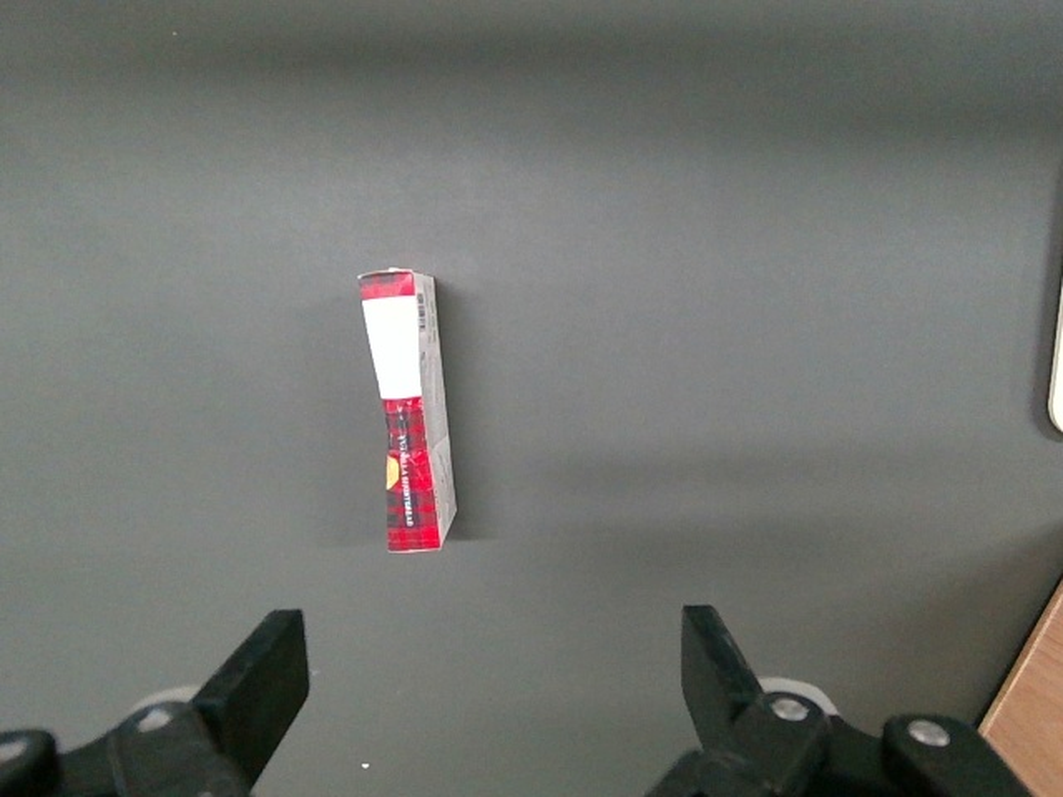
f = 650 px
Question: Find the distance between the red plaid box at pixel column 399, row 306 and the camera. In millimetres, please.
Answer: 438

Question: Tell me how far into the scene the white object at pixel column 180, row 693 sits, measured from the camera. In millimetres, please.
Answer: 615

